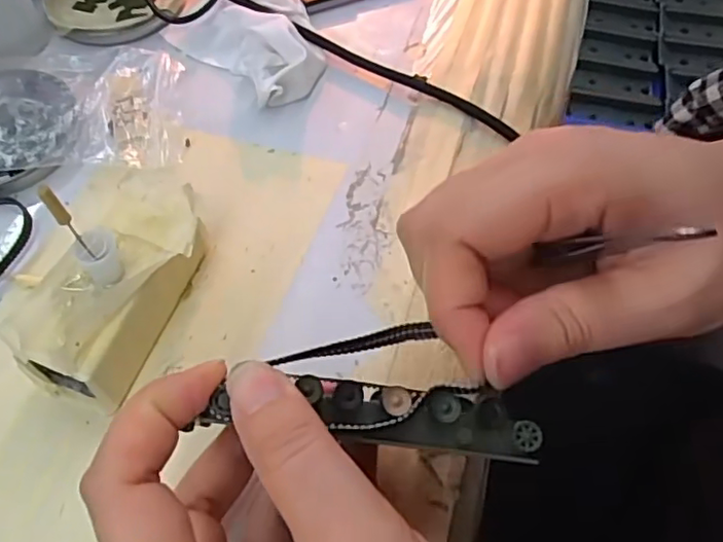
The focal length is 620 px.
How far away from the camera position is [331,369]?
238 mm

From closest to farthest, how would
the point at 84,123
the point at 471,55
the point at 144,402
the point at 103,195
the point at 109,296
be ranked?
1. the point at 144,402
2. the point at 109,296
3. the point at 103,195
4. the point at 84,123
5. the point at 471,55

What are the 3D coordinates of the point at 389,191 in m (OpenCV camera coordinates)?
(0.012, -0.036, 0.284)

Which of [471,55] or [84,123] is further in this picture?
[471,55]

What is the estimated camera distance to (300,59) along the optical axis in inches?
11.70

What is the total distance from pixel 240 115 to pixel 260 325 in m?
0.118

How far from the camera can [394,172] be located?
0.290m

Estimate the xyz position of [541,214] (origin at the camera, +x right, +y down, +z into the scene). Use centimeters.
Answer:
(4.8, -1.5, 17.0)

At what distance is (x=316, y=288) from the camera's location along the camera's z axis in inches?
10.10

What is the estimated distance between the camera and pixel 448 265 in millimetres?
173

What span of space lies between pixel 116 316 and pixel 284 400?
0.280ft

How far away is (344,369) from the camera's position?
23.9 cm

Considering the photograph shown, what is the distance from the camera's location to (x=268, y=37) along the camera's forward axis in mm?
303

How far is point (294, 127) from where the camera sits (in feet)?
0.995

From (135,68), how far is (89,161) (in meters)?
0.065

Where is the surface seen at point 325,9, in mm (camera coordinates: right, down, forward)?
(-21, -149, 349)

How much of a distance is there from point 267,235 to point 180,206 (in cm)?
4.5

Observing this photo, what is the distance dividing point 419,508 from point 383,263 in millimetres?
97

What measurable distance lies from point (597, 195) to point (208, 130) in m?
0.199

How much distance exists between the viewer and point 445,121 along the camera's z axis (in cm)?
30.3

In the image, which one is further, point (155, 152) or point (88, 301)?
point (155, 152)

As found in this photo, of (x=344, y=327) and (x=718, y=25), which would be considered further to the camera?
(x=718, y=25)

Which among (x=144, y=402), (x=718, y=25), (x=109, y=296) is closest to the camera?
(x=144, y=402)
